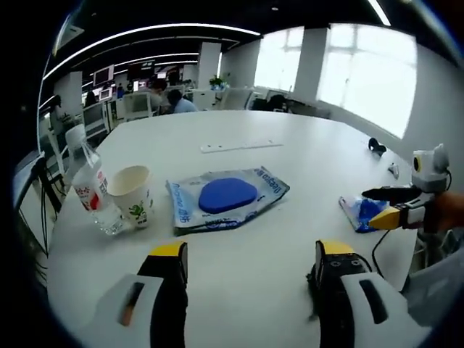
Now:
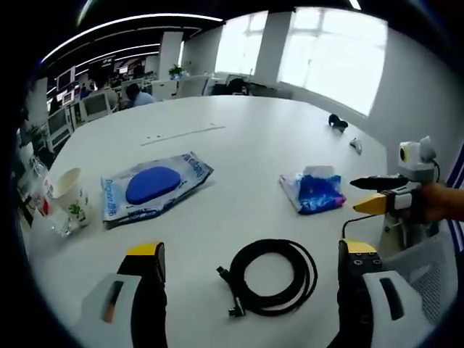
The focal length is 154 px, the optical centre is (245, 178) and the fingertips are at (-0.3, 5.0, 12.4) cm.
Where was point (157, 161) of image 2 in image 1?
[228, 172]
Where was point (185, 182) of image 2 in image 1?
[263, 196]
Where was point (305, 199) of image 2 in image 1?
[361, 219]
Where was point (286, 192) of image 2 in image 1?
[346, 212]
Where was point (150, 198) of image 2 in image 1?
[227, 208]
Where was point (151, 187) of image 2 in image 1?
[228, 198]
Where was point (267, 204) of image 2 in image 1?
[332, 223]
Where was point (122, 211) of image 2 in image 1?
[198, 219]
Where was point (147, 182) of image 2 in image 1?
[222, 192]
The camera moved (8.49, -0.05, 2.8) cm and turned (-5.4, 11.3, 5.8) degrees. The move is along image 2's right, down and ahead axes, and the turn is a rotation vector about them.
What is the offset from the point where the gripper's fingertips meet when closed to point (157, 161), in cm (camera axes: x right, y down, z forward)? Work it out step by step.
Match in image 1: (228, 172)
Lens distortion: too large to triangulate
Estimated depth ≈ 28.9 cm
Right of the camera ≈ -18.9 cm
Down from the camera ≈ -3.8 cm
From the fingertips = (right, down, depth) - fingertips = (-18.9, -3.8, 28.9) - (-0.3, 5.0, 12.4) = (-18.6, -8.8, 16.5) cm
Between the fingers? no
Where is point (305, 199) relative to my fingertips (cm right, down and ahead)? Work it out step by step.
Match in image 1: (361, 219)
Lens distortion: too large to triangulate
Estimated depth ≈ 27.6 cm
Right of the camera ≈ 11.4 cm
Down from the camera ≈ 3.8 cm
From the fingertips = (right, down, depth) - fingertips = (11.4, 3.8, 27.6) - (-0.3, 5.0, 12.4) = (11.7, -1.2, 15.2) cm
Between the fingers? no
